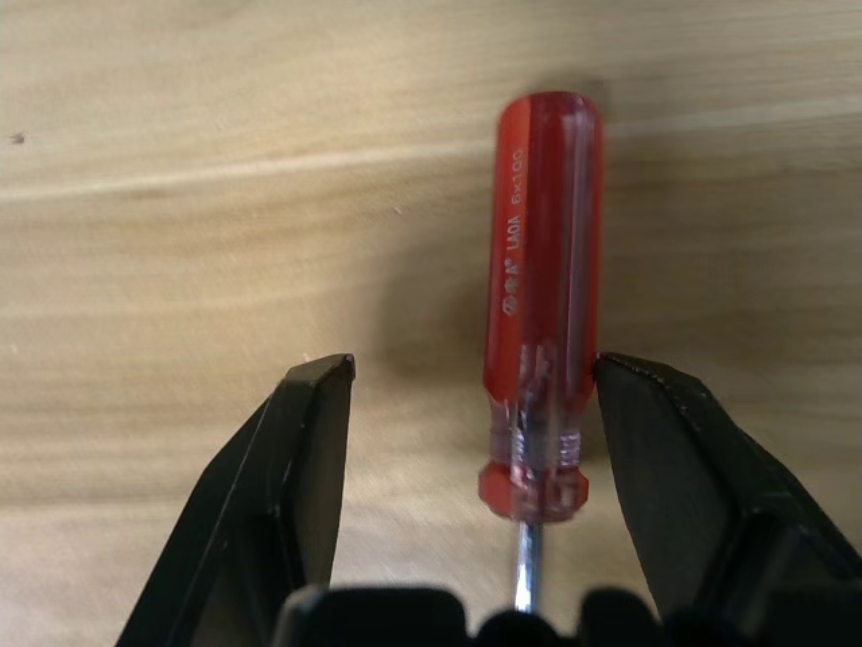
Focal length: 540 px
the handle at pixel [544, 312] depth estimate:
10.4 cm
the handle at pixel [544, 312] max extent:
8.5 cm
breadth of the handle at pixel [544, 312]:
2.2 cm
